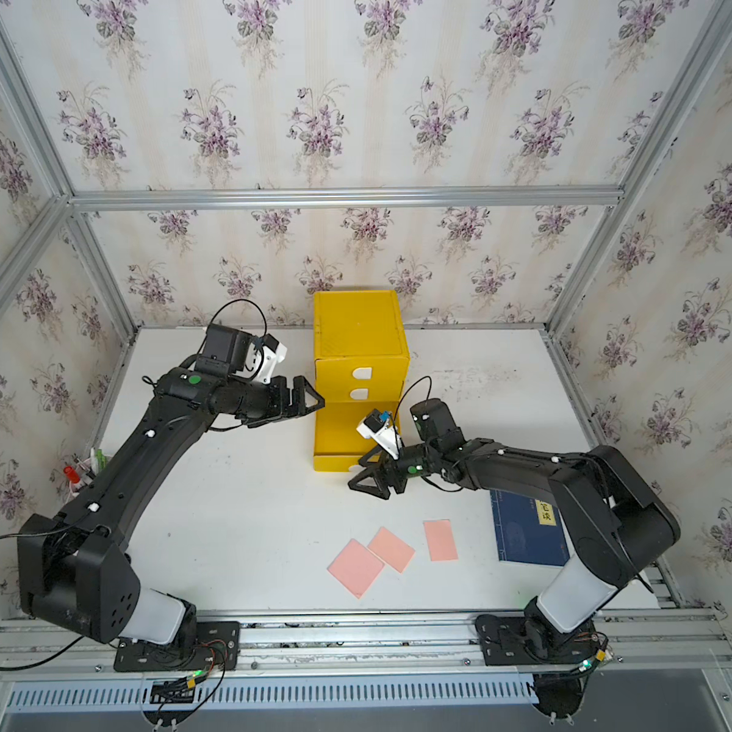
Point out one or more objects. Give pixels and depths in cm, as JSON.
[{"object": "pink sticky pad", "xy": [395, 552], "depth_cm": 86.3}, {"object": "pink sticky pad large", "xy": [357, 568], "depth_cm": 83.8}, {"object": "pink sticky pad", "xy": [440, 541], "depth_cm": 86.8}, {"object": "aluminium mounting rail", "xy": [276, 648], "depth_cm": 75.8}, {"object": "dark blue book", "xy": [522, 538], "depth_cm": 86.0}]
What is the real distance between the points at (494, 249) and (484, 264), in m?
0.046
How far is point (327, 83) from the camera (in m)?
0.827
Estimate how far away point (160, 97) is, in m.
0.835
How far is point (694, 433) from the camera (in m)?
0.842
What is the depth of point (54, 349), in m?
0.958
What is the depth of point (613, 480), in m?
0.523
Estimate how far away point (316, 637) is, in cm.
76.4
